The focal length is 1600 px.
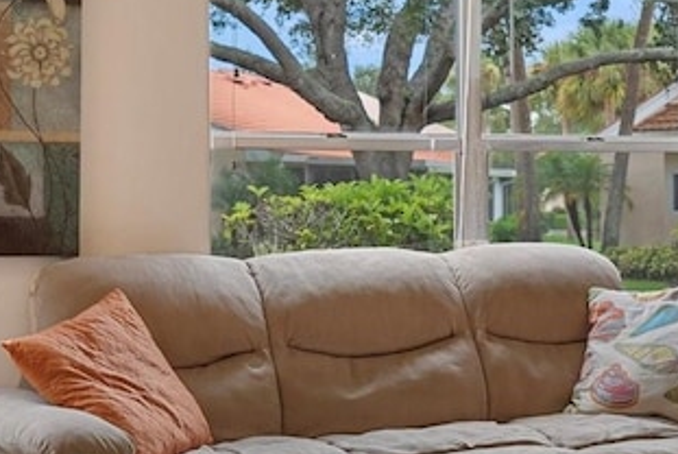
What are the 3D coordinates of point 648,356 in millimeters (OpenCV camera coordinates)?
(901, 377, 4628)

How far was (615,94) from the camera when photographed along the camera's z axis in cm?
557

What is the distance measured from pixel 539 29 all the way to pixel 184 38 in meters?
1.32

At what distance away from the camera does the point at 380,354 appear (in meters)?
4.65

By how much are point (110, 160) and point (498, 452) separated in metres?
1.45

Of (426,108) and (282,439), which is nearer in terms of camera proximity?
(282,439)

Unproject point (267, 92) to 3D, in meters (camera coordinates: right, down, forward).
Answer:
(-0.22, -0.42, 5.00)

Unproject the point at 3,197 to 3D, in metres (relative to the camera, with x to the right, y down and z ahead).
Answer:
(-0.94, -0.08, 4.51)

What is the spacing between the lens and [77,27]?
4606 millimetres

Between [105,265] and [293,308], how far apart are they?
1.80 feet

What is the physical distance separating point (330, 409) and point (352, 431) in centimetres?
9

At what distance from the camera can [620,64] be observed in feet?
18.3

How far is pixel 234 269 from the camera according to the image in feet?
15.2

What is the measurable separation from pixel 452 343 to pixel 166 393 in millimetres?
1022

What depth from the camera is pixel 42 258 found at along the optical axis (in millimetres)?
4571

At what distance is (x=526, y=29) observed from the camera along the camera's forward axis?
5.40 meters

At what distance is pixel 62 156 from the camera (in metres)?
4.58

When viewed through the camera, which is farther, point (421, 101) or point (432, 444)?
point (421, 101)

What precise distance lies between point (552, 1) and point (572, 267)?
991 mm

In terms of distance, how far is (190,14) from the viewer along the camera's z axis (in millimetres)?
4792

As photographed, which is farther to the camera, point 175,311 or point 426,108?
point 426,108
